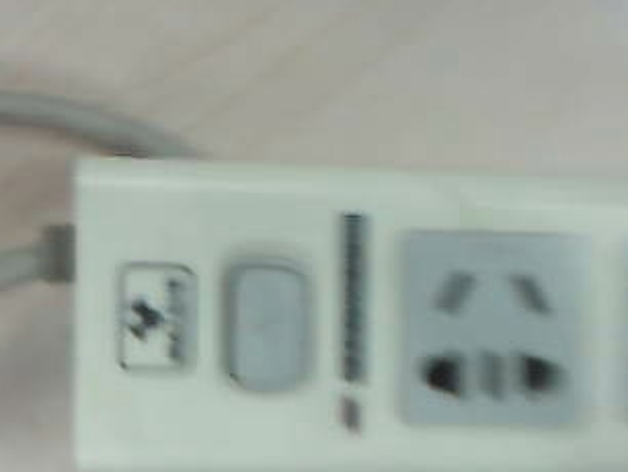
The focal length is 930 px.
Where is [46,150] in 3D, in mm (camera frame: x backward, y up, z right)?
(-199, 18, -57)

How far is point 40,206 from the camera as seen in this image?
19.9 cm

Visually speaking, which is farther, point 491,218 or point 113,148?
point 113,148

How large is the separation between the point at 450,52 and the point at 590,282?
0.07m

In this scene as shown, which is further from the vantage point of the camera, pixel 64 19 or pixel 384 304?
pixel 64 19

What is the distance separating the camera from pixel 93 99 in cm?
20.1

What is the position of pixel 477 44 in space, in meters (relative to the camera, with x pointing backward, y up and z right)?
(-0.207, 0.042, 0.036)

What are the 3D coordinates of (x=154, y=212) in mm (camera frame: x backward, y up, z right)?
(-159, 4, -27)

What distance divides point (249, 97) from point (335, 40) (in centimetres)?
2.3

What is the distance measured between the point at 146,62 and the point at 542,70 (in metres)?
0.09

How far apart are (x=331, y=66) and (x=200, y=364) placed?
78 mm

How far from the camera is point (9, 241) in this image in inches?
7.85

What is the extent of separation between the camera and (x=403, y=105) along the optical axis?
206mm

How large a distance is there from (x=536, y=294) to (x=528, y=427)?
0.02m

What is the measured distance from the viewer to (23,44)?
200 mm

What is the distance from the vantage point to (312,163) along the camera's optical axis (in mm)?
204

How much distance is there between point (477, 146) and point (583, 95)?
26mm

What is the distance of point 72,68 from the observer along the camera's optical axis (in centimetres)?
20.1

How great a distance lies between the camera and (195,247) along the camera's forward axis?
6.29 inches

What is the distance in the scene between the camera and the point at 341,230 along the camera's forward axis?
0.532 feet

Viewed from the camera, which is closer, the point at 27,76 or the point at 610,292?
the point at 610,292
